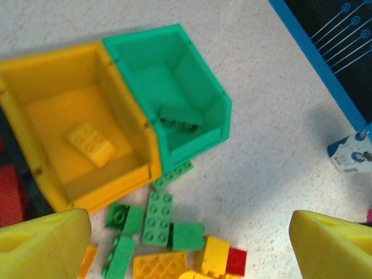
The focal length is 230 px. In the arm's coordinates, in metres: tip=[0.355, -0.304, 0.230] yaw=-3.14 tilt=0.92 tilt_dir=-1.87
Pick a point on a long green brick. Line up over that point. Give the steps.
Long green brick: pixel (173, 174)
Going straight down, the gripper lands at: (129, 228)
Gap right in the picture ≈ 0.053 m
Gap up in the picture ≈ 0.070 m
Picture right, in the arm's axes = (cos(yaw), sin(yaw)) = (cos(-3.14), sin(-3.14)) = (-1.000, -0.002)
Picture up, in the arm's axes = (-sin(yaw), cos(yaw)) = (0.002, -1.000)
Move = gap right × picture right + gap up × picture up = 0.053 × (-1.000, -0.002) + 0.070 × (0.002, -1.000) = (-0.053, -0.070) m
Target = tip + move = (0.355, -0.304) + (-0.053, -0.070) = (0.302, -0.374) m
Distance to move = √((-0.053)² + (-0.070)²) = 0.088 m
Lined up before the move (within 0.02 m)? 0.088 ≥ 0.02, so no
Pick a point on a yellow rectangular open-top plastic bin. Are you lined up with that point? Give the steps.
Yellow rectangular open-top plastic bin: pixel (58, 72)
Going straight down, the gripper lands at: (129, 228)
Gap right in the picture ≈ -0.106 m
Gap up in the picture ≈ 0.172 m
Picture right, in the arm's axes = (cos(yaw), sin(yaw)) = (cos(-3.14), sin(-3.14)) = (-1.000, -0.002)
Picture up, in the arm's axes = (-sin(yaw), cos(yaw)) = (0.002, -1.000)
Move = gap right × picture right + gap up × picture up = -0.106 × (-1.000, -0.002) + 0.172 × (0.002, -1.000) = (0.106, -0.172) m
Target = tip + move = (0.355, -0.304) + (0.106, -0.172) = (0.461, -0.476) m
Distance to move = √(0.106² + (-0.172)²) = 0.202 m
Lined up (within 0.02 m)? 0.202 ≥ 0.02, so no
